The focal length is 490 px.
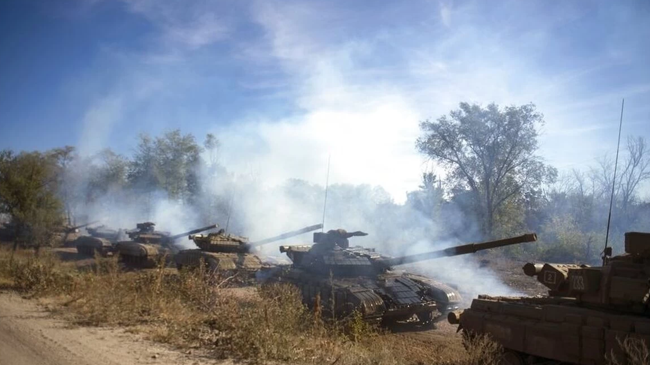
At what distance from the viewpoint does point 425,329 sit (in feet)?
42.7

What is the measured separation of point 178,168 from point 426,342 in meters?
29.7

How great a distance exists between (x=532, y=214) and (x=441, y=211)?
18.0 feet

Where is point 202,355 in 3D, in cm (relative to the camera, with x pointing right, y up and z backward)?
(-170, -240, -678)

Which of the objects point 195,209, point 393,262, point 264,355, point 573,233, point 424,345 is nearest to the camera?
point 264,355

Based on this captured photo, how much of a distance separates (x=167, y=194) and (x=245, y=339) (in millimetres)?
31723

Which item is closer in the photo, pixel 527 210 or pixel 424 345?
pixel 424 345

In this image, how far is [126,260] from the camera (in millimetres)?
22821

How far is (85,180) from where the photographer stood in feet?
145

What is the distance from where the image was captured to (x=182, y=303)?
9.62 m

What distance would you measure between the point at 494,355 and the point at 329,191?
34.3 m

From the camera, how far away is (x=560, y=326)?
7.61 m

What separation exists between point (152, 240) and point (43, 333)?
1854cm

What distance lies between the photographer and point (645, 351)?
6.04 m

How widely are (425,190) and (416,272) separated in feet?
41.6

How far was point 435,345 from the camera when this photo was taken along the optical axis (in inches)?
432

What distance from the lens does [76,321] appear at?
26.9ft

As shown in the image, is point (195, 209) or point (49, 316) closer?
point (49, 316)

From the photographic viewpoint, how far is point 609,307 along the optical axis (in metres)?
7.71

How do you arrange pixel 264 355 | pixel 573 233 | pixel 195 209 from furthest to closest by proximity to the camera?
pixel 195 209, pixel 573 233, pixel 264 355

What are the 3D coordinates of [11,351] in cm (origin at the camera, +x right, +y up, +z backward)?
(-405, -218, -628)

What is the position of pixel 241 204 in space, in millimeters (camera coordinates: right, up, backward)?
(-5920, -1606, -34853)
